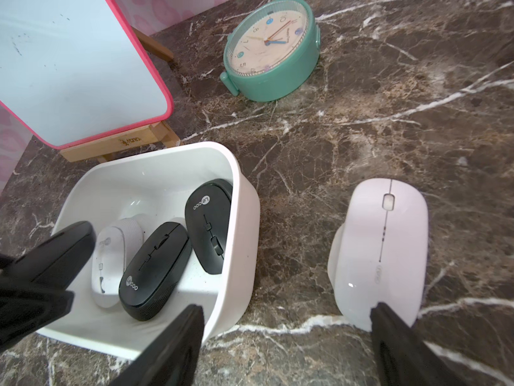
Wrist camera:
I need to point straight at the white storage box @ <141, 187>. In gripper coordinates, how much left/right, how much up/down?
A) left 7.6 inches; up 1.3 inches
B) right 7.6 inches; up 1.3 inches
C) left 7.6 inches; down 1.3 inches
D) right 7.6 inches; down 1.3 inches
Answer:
C
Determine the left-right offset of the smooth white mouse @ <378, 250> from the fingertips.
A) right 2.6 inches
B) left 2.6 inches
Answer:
A
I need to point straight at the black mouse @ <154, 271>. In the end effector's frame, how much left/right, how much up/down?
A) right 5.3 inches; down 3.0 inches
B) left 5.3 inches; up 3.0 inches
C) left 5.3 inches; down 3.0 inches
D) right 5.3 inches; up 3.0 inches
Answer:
C
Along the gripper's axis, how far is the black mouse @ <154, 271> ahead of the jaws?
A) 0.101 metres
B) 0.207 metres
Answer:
A
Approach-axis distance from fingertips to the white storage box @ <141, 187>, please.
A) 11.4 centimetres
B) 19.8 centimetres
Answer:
B
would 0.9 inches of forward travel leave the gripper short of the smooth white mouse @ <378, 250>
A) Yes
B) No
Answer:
A
